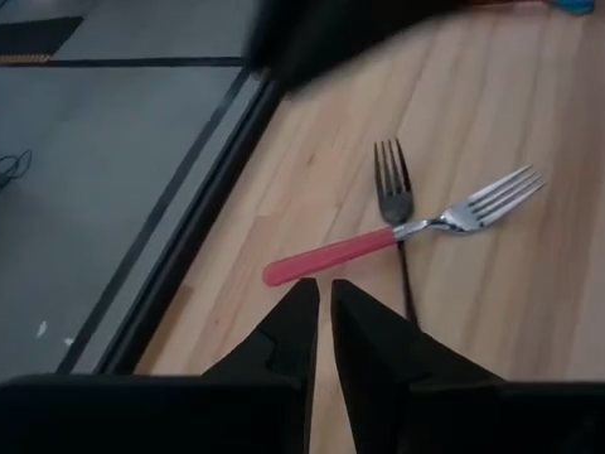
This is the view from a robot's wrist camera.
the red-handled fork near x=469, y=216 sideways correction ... right 0.110m
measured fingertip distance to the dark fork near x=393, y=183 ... 0.224m
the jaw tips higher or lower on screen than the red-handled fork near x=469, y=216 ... lower
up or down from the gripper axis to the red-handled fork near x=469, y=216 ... down
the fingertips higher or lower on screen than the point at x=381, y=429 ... higher
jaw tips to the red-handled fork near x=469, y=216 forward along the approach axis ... 0.171m
